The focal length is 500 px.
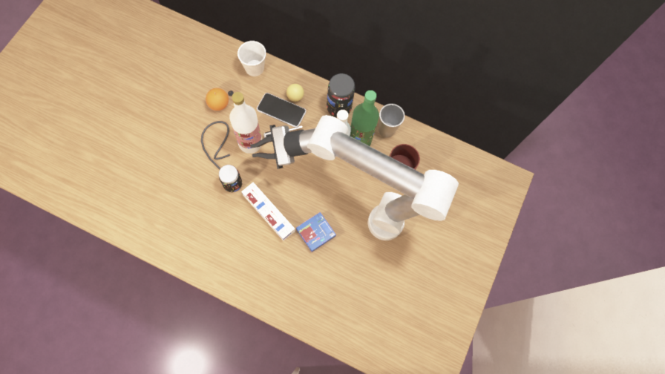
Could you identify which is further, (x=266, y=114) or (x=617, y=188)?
(x=617, y=188)

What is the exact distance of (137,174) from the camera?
5.086ft

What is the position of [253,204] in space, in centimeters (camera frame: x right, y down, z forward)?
(-23.6, 5.2, 149.9)

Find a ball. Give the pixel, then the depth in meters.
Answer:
[295,92], 1.602 meters

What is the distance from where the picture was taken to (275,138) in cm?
140.0

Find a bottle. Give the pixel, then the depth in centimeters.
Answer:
(365, 119), 141.2 centimeters

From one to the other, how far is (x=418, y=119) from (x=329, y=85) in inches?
33.51

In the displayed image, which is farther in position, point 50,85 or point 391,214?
point 50,85

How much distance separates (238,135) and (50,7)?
0.870 metres

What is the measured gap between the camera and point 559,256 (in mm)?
2309

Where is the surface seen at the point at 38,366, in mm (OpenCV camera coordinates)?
(-1206, 736, 2065)

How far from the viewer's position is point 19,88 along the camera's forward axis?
162.2cm

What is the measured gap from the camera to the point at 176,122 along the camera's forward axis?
1.610m

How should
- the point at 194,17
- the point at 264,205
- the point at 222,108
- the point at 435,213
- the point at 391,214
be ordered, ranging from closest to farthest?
1. the point at 435,213
2. the point at 391,214
3. the point at 264,205
4. the point at 222,108
5. the point at 194,17

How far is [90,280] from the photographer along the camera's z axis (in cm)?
218.1

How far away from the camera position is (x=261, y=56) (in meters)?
1.654

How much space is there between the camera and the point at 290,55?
227.4 cm

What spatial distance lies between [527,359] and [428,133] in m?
0.791

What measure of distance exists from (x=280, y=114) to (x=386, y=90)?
701 millimetres
